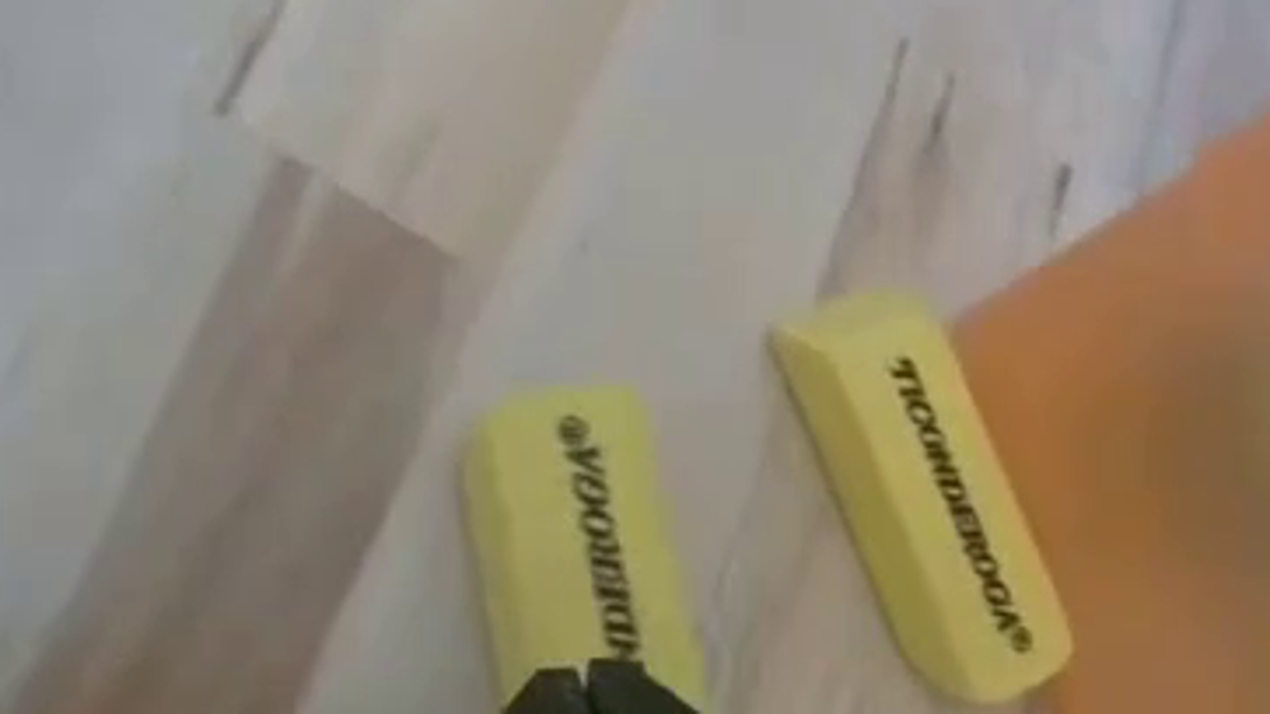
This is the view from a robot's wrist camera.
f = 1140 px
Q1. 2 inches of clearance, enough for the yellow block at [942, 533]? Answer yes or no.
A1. Yes.

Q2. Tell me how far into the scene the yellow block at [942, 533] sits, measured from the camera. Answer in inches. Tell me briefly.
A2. 6 inches or so.

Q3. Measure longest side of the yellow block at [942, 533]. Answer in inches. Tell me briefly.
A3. 2 inches end to end.

